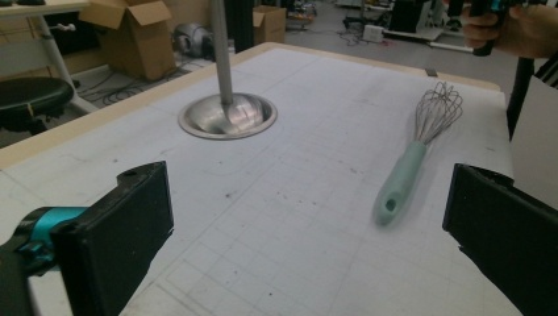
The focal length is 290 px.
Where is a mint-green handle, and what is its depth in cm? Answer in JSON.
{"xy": [390, 200], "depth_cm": 27.3}
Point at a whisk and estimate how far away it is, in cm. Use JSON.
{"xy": [438, 112], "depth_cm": 46.0}
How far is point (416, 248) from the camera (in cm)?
25.0
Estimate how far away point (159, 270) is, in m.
0.23
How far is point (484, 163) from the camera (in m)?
0.35
